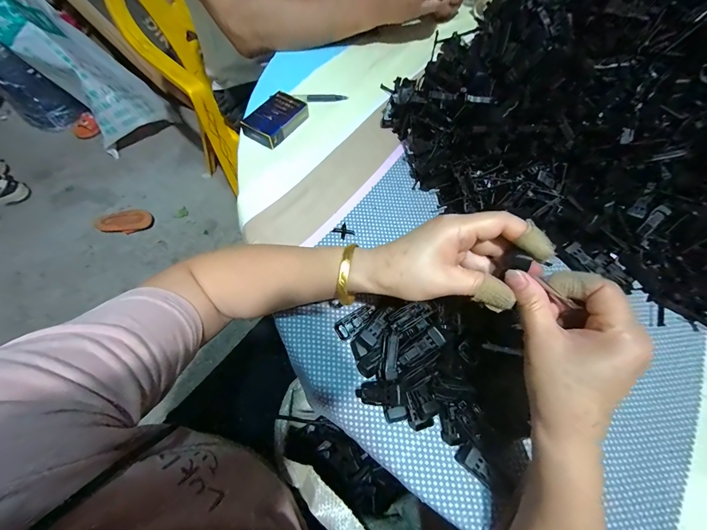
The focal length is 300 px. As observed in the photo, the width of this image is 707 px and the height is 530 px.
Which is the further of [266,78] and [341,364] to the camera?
[266,78]

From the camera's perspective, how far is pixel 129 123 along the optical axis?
1.446m

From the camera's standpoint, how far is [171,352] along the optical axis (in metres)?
0.245

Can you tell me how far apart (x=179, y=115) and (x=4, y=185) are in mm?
832

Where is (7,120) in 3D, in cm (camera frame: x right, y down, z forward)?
(-192.6, -80.5, 169.0)

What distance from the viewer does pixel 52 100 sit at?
153.5 cm

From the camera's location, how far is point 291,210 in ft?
1.274

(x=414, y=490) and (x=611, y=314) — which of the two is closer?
(x=611, y=314)

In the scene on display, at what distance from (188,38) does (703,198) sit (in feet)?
4.704

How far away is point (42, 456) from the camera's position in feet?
0.509

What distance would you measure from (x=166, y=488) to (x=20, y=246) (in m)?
1.810

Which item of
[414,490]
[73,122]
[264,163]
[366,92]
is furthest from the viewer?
[73,122]

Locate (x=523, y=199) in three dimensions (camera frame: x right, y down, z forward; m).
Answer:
(0.205, -0.079, 0.367)

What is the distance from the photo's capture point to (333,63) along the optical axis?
539 mm

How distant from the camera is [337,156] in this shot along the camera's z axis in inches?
17.12

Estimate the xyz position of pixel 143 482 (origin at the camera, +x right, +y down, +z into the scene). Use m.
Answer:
(-0.135, 0.140, 0.195)

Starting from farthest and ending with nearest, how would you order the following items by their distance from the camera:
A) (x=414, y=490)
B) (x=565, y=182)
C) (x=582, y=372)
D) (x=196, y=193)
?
(x=196, y=193)
(x=565, y=182)
(x=414, y=490)
(x=582, y=372)

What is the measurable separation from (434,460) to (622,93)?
41.6cm

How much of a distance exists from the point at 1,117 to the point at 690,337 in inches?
113.21

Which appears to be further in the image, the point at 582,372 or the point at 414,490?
the point at 414,490

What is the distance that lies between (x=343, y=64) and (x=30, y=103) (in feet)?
6.541

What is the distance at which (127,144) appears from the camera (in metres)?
1.594

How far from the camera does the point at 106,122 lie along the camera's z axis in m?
1.379
